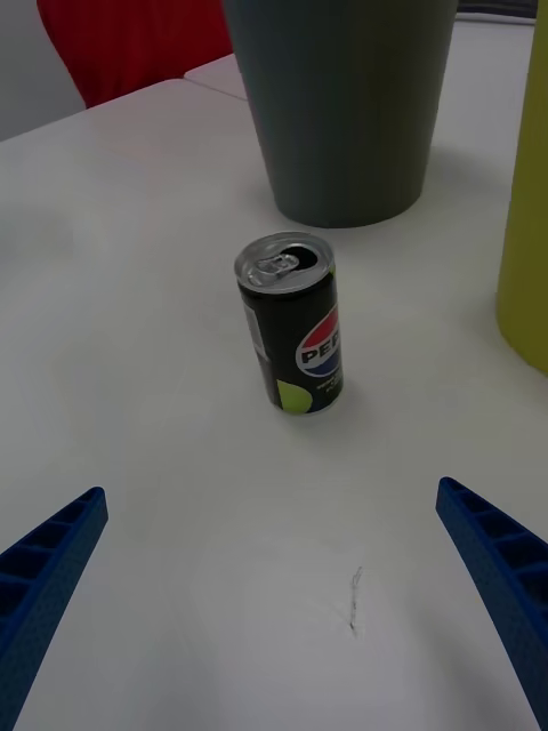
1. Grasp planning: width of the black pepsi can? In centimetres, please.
About 4.7 cm.
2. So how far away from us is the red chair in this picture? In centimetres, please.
About 84.7 cm.
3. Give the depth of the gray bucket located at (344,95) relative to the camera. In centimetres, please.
About 33.5 cm.
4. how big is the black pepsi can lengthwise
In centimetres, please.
About 10.9 cm.
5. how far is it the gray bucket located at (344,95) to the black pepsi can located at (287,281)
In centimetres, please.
About 20.6 cm.
